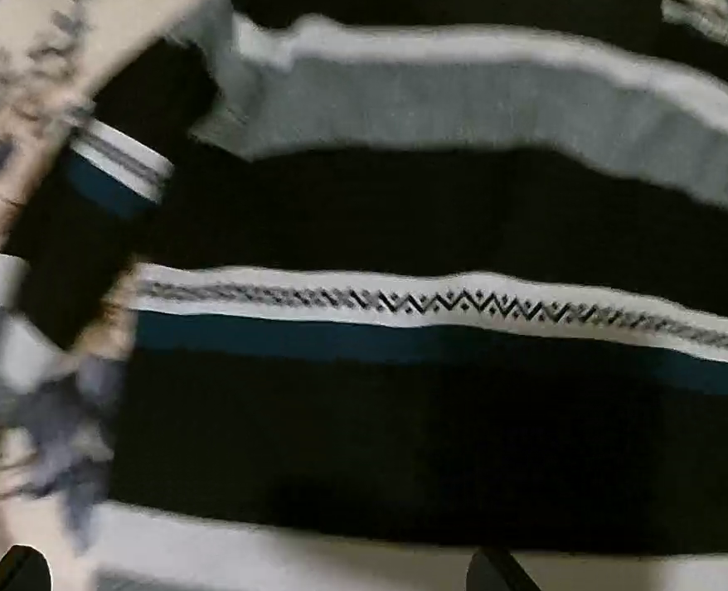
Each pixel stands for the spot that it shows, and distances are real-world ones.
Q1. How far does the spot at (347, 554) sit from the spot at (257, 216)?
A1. 14.7 centimetres.

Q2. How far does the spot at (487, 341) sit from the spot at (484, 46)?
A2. 17.8 centimetres.

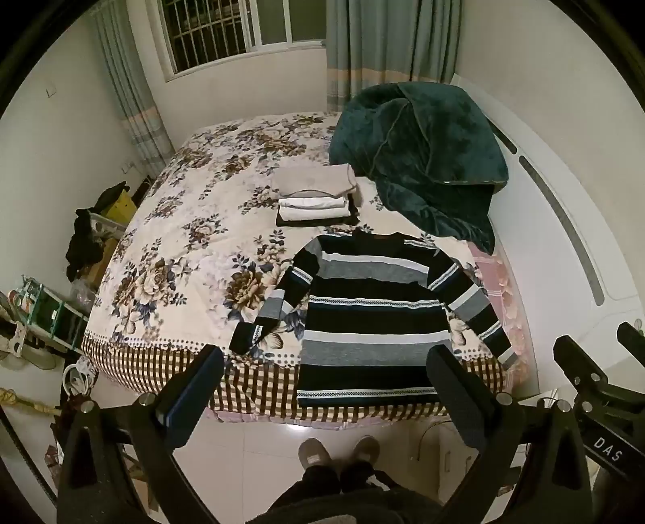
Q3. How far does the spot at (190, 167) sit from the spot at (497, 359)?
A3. 173.4 centimetres.

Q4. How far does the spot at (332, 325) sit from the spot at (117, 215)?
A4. 191.8 centimetres.

